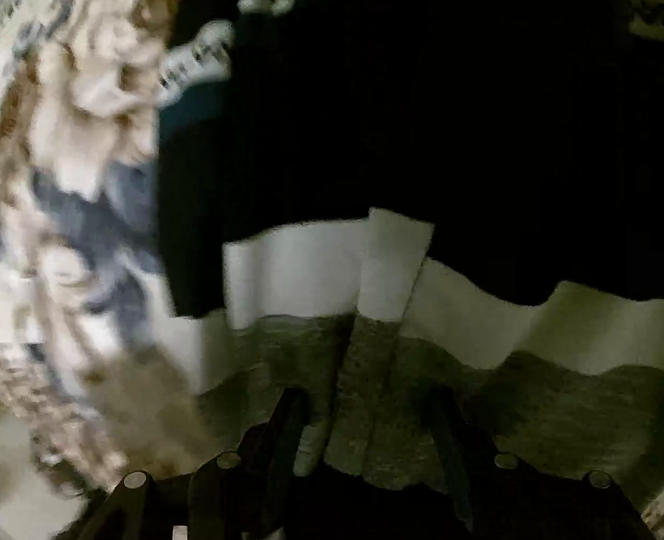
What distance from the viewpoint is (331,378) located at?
4.64 inches

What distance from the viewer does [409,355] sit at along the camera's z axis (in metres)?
0.109

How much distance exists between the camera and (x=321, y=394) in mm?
120

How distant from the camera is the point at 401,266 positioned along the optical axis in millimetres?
101

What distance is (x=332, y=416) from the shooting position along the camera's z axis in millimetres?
121

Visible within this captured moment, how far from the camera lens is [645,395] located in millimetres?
84

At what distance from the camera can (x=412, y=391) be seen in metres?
0.110

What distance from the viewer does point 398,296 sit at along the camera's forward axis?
0.104 metres

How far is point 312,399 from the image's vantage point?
0.121 meters
